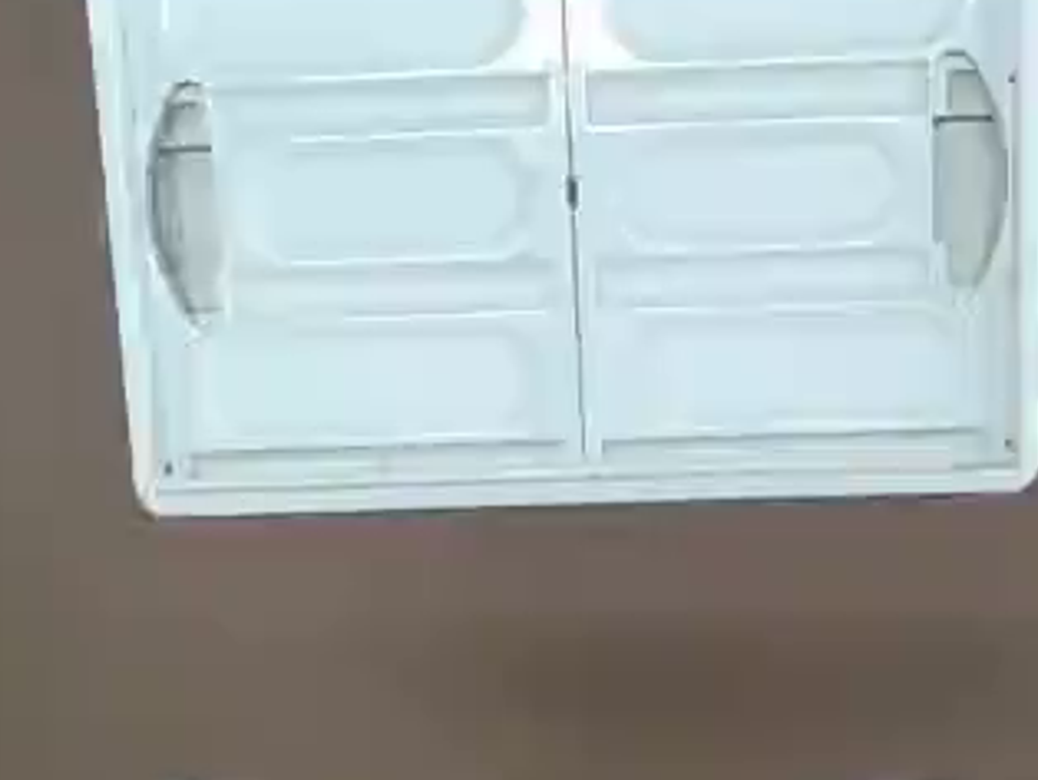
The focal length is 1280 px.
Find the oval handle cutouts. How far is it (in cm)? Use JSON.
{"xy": [186, 196], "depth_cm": 58.9}
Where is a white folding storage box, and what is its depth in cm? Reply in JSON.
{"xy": [563, 176], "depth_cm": 57.6}
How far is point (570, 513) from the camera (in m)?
0.619
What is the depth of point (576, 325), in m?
0.585
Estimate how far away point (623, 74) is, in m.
0.568
